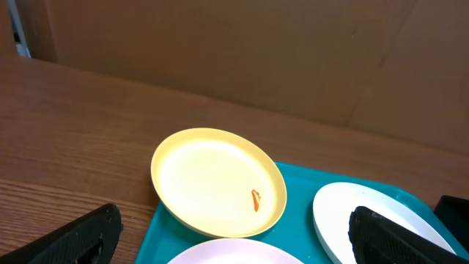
does the tool need to go right to center on the tray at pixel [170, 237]
True or false?
Answer: False
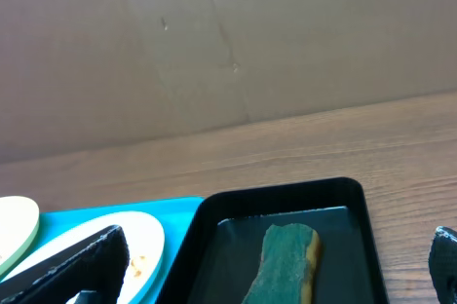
does the tool need to go right to center on the black tray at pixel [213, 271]
True or false?
Answer: False
